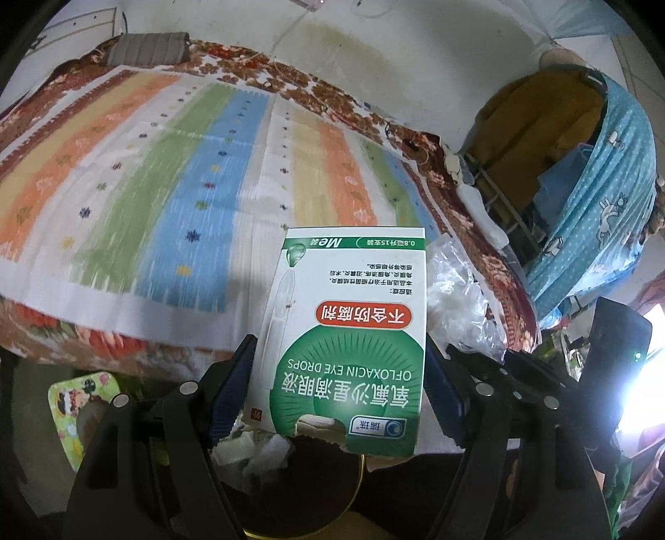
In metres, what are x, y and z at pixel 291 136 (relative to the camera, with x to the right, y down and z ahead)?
(-0.125, -0.382, 0.628)

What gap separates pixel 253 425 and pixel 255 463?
438 millimetres

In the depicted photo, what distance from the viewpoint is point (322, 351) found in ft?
0.311

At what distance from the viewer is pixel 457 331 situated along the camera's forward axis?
16.6cm

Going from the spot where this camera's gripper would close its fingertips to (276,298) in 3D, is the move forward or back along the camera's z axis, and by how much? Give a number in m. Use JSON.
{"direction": "back", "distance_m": 0.019}

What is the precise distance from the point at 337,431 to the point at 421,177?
3.679ft

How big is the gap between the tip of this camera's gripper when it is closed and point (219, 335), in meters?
0.198

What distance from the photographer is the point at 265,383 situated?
0.304 feet

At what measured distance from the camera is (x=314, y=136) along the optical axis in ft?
2.305

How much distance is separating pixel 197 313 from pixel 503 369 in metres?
0.308

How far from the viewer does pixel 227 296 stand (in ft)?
0.976

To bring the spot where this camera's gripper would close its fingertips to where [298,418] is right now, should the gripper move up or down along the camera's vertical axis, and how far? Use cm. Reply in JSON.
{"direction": "down", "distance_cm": 2.0}

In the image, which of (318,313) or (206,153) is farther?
(206,153)

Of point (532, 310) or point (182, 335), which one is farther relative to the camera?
point (532, 310)

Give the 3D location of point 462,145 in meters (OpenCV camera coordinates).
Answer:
(0.777, -0.800, 1.292)

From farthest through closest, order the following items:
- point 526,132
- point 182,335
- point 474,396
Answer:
1. point 526,132
2. point 182,335
3. point 474,396

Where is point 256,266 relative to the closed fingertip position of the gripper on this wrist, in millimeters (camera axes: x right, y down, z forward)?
(-111, -47, 213)

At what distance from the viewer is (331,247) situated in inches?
4.65

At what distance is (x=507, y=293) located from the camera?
0.735m

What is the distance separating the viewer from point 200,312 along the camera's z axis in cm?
26.8

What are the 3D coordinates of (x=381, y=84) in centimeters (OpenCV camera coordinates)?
(22.4, -95.3, 100.6)

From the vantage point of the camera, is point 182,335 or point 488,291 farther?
point 488,291

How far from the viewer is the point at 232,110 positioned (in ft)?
1.870

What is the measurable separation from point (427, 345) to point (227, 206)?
1.246ft

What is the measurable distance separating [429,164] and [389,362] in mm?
1274

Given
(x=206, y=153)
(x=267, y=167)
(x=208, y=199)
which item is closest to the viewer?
(x=208, y=199)

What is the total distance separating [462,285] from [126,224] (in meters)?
0.404
